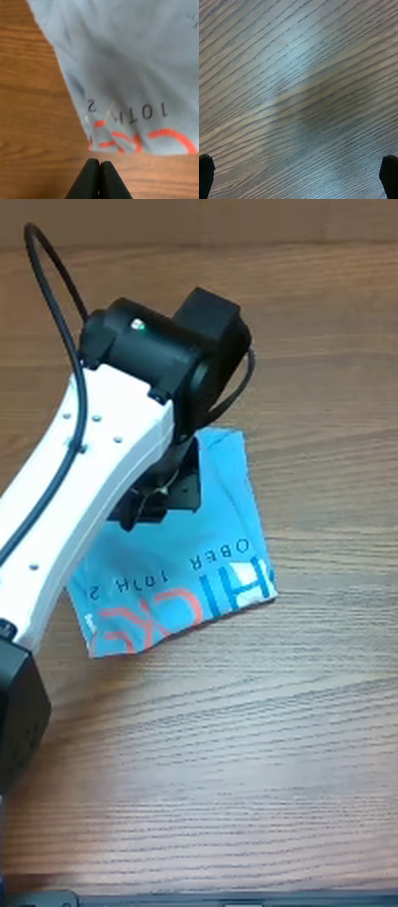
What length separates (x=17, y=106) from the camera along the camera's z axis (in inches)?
10.89

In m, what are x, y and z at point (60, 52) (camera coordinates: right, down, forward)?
(-0.041, -0.050, 0.224)

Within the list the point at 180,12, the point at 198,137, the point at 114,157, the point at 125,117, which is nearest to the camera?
the point at 180,12

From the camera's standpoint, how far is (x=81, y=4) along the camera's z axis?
0.183 meters

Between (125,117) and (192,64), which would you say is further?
(125,117)

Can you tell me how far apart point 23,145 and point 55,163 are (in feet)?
0.174

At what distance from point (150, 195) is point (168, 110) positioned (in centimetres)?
14.7

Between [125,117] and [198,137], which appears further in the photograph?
[125,117]

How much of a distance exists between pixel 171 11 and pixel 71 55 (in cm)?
10.3

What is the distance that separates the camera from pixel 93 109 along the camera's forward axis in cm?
22.7

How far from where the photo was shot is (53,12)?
20.2 centimetres

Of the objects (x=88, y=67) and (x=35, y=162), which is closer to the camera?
(x=88, y=67)

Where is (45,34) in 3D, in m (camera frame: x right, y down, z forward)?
(-0.056, -0.067, 0.217)

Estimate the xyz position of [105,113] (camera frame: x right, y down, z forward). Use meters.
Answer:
(0.006, 0.015, 0.222)

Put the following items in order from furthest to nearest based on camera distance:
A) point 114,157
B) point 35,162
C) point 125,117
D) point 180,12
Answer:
point 35,162 → point 114,157 → point 125,117 → point 180,12

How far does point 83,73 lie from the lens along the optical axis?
219 millimetres

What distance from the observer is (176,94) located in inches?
7.58

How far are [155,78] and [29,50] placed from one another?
0.144 metres

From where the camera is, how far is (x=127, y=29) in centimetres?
18.5

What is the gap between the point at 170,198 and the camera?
0.279 metres

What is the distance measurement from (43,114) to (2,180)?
0.159m

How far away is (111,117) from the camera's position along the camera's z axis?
0.723 feet

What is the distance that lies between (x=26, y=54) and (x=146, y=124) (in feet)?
0.509
